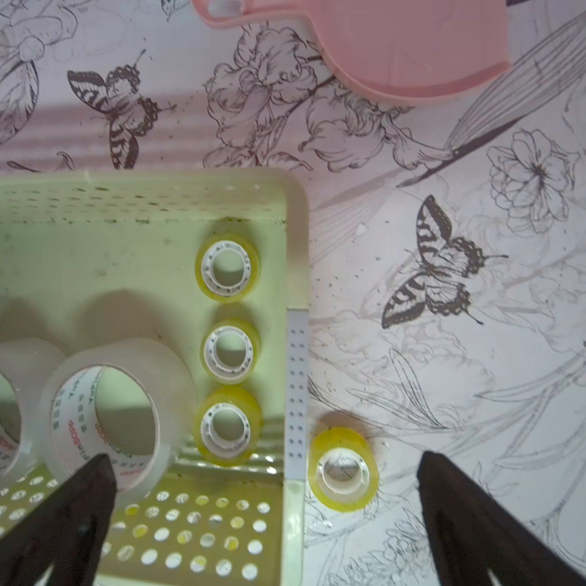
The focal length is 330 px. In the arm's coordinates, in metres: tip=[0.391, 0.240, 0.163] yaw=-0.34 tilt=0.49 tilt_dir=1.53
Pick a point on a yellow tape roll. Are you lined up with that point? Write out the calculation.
Yellow tape roll: at (343, 469)
Spot straight below the gripper: (291, 398)
Offset right in the picture: about 0.031 m
Offset up in the picture: about -0.074 m
Picture right, in the arm's axes = (cos(yaw), sin(yaw)) = (cos(-0.34), sin(-0.34)) = (0.943, -0.333)
Picture up, in the arm's axes = (-sin(yaw), cos(yaw)) = (0.333, 0.943)
Move = offset right * picture right + offset up * picture up = 0.031 * (0.943, -0.333) + (-0.074) * (0.333, 0.943) = (0.005, -0.080) m
Target = tip + move = (0.391, 0.240) + (0.005, -0.080) = (0.396, 0.160) m
Distance to move = sqrt(0.005^2 + (-0.080)^2) = 0.080 m
Lined up (within 0.02 m)? 0.080 >= 0.02, so no
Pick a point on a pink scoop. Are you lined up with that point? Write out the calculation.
Pink scoop: at (411, 52)
Spot straight below the gripper: (291, 398)
Offset right in the picture: about 0.076 m
Offset up in the picture: about 0.203 m
Picture right, in the arm's axes = (cos(yaw), sin(yaw)) = (cos(-0.34), sin(-0.34)) = (0.943, -0.333)
Picture up, in the arm's axes = (-sin(yaw), cos(yaw)) = (0.333, 0.943)
Move = offset right * picture right + offset up * picture up = 0.076 * (0.943, -0.333) + 0.203 * (0.333, 0.943) = (0.139, 0.166) m
Target = tip + move = (0.391, 0.240) + (0.139, 0.166) = (0.530, 0.406) m
Distance to move = sqrt(0.139^2 + 0.166^2) = 0.217 m
Lined up (within 0.02 m)? 0.217 >= 0.02, so no
